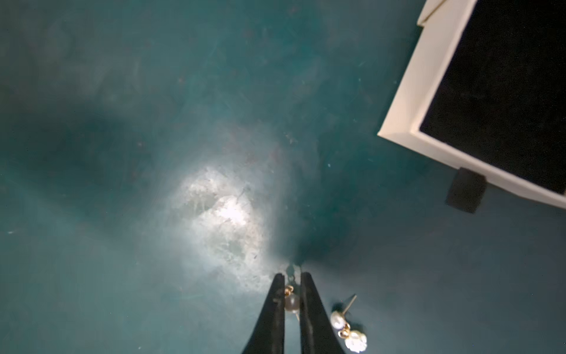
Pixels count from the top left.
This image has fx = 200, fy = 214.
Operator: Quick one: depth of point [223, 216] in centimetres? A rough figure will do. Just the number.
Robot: 12
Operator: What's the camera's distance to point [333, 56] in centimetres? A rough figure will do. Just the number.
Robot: 10
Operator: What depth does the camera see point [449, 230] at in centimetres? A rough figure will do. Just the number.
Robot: 11
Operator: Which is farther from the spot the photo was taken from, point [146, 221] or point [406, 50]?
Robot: point [146, 221]
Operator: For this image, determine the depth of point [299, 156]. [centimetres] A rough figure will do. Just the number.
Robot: 11
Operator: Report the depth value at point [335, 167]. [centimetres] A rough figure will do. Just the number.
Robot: 11
